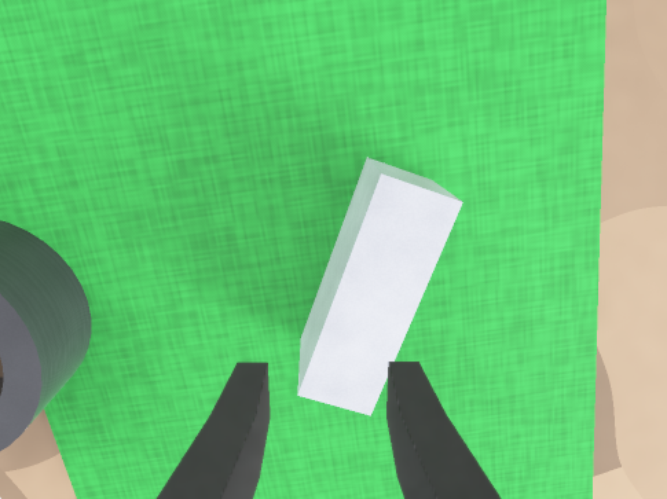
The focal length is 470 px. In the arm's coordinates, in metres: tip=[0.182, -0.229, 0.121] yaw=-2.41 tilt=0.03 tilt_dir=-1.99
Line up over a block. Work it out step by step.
Block: pixel (373, 285)
Where the gripper would land: (321, 238)
Gap right in the image: about 0.021 m
Gap up in the image: about -0.005 m
Image right, in the arm's axes = (cos(yaw), sin(yaw)) = (cos(-2.41), sin(-2.41)) = (-0.744, -0.668)
Image up, in the arm's axes = (-sin(yaw), cos(yaw)) = (0.668, -0.744)
Move = gap right * image right + gap up * image up = 0.021 * (-0.744, -0.668) + (-0.005) * (0.668, -0.744) = (-0.019, -0.010) m
Target = tip + move = (0.182, -0.229) + (-0.019, -0.010) = (0.163, -0.239) m
Distance to move = sqrt((-0.019)^2 + (-0.010)^2) = 0.021 m
Lined up before the move (within 0.02 m)? 0.021 >= 0.02, so no
